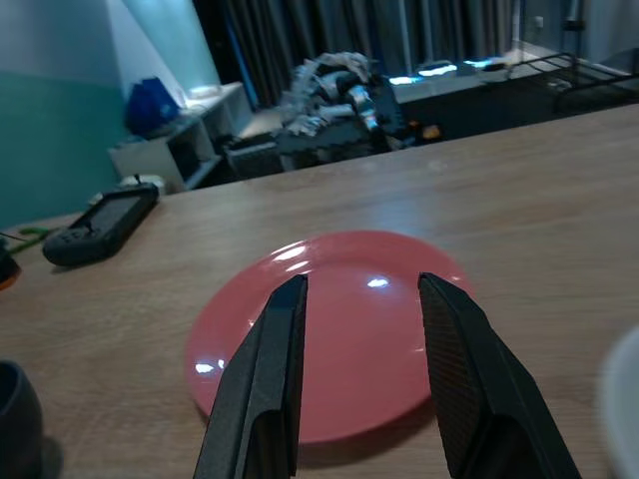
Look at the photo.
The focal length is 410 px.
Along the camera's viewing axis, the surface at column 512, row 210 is 394 mm out.
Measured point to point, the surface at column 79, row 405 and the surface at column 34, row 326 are 166 mm apart.
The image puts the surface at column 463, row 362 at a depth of 76 mm.
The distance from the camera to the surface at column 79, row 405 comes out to 306 mm.
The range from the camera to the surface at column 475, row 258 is 341 mm.
